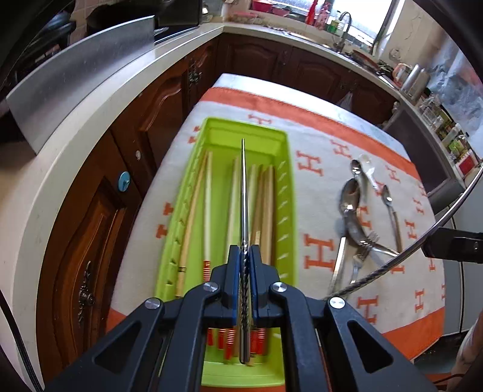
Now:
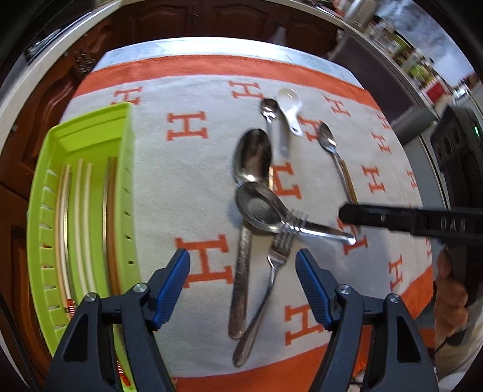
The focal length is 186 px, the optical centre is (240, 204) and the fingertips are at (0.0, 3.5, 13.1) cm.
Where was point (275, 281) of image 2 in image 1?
[356, 277]
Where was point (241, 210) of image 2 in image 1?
[348, 225]
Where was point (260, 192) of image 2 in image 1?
[354, 219]
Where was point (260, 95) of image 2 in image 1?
[349, 155]
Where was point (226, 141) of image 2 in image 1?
[333, 182]
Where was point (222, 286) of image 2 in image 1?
[328, 272]
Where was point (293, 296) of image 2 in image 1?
[363, 291]
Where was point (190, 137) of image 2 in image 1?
[312, 172]
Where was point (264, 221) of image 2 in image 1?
[356, 237]
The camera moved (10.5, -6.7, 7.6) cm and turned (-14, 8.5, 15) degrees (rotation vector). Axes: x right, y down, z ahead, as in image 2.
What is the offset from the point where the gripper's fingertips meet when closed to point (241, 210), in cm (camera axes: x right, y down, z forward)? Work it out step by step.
Same point in image 1: (348, 225)
Lens distortion: too large to triangulate
Depth ≈ 15.6 cm
Right of the camera = (x - centre x) * depth / focal length = (241 - 240) * 15.6 / 186 = 0.1 cm
Down from the camera = (y - centre y) * depth / focal length = (210 - 204) * 15.6 / 186 = 0.5 cm
From the fingertips = (right, down, depth) - fingertips = (0.1, 0.5, 15.6) - (0.0, 3.5, 13.1) = (0.1, -3.0, 2.5) cm
Would closing now pinch that exact spot? no
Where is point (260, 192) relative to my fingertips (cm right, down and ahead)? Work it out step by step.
Same point in image 1: (354, 219)
Lens distortion: too large to triangulate
Depth ≈ 17.1 cm
Right of the camera = (x - centre x) * depth / focal length = (260 - 240) * 17.1 / 186 = 1.8 cm
Down from the camera = (y - centre y) * depth / focal length = (192 - 204) * 17.1 / 186 = -1.1 cm
From the fingertips = (right, down, depth) - fingertips = (1.8, -1.1, 17.1) - (0.0, 3.5, 13.1) = (1.8, -4.6, 4.0) cm
Would closing now pinch that exact spot? no
